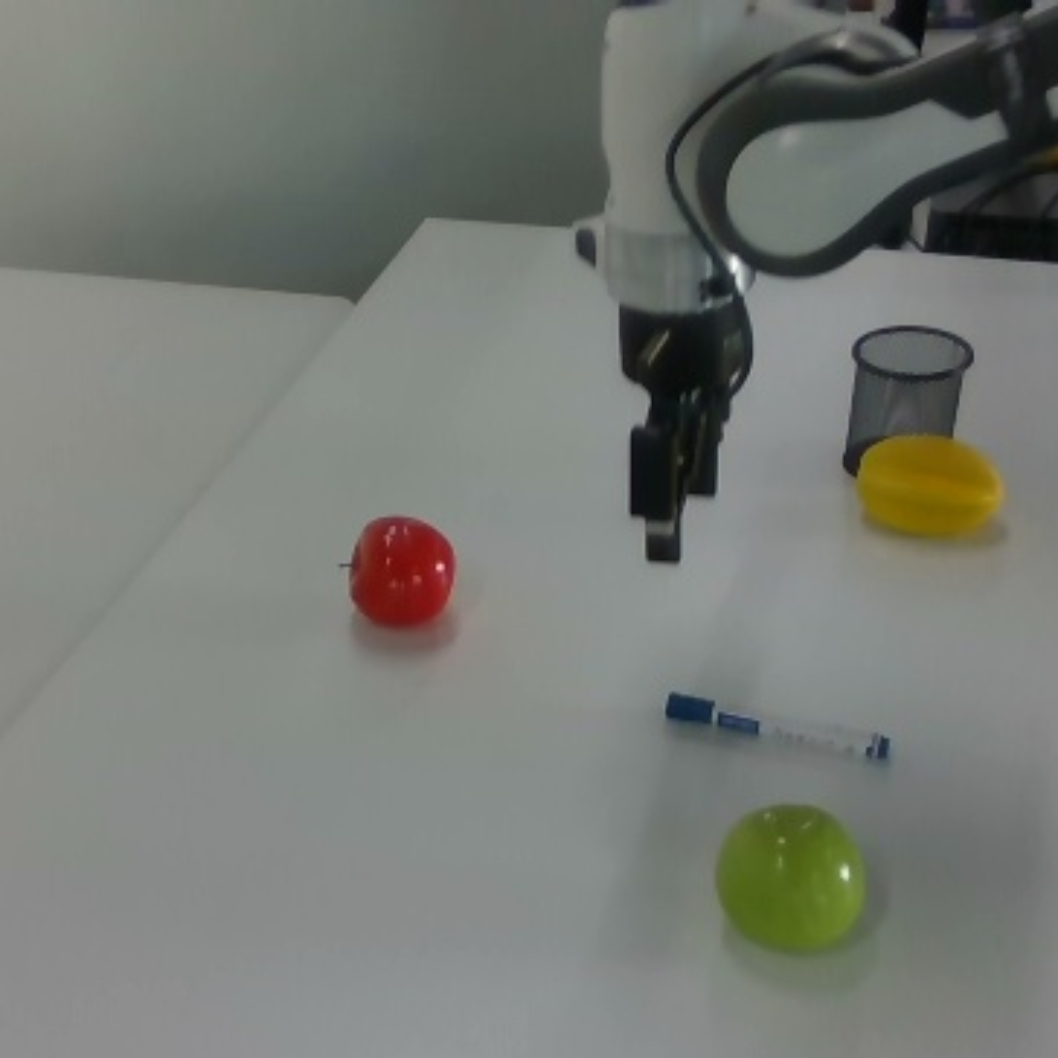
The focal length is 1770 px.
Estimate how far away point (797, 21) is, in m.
0.94
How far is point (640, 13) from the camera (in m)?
0.95
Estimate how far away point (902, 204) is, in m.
0.88
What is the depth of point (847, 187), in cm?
86.9
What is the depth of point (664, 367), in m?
1.06
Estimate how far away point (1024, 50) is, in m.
0.82
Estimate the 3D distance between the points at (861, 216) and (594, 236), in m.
0.23
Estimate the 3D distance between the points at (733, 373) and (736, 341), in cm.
2.0
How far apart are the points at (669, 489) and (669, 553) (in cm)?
5.7
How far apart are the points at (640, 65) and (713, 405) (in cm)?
23.1
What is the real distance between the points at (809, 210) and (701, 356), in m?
0.18
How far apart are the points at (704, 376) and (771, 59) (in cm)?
18.5
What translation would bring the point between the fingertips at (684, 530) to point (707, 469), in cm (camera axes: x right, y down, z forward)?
1.9, -4.2, 1.6
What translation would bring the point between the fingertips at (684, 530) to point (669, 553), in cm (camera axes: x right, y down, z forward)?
-1.9, 1.9, -5.0
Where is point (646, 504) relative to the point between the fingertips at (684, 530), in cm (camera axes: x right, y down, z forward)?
-3.8, -0.9, -7.5
